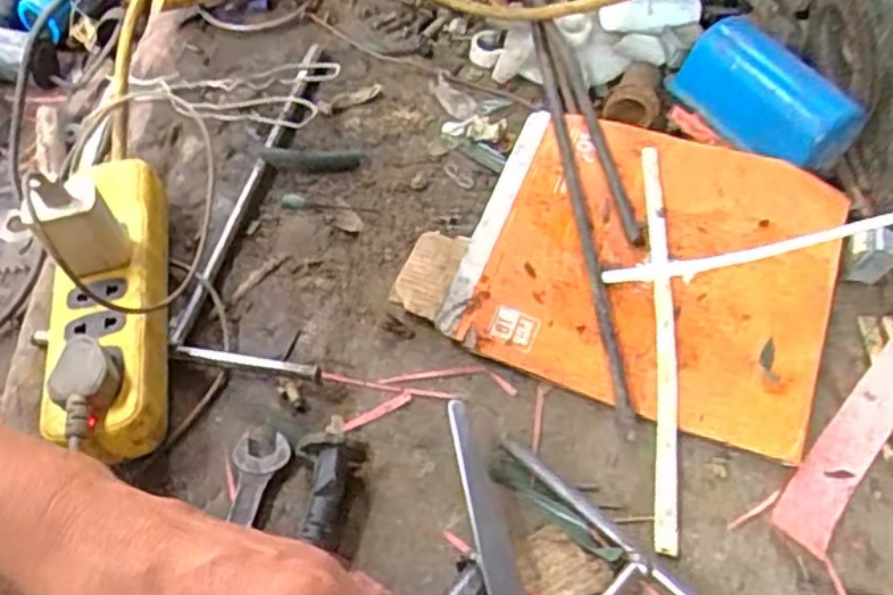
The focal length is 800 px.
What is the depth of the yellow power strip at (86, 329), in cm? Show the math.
Edges: (111, 159), (111, 465)
Actual span ≈ 16.9 cm
Apparent span = 465 - 159 = 306 px
Distance = focal length · actual span / apparent span = 800 · 16.9 / 306 = 44.2 cm
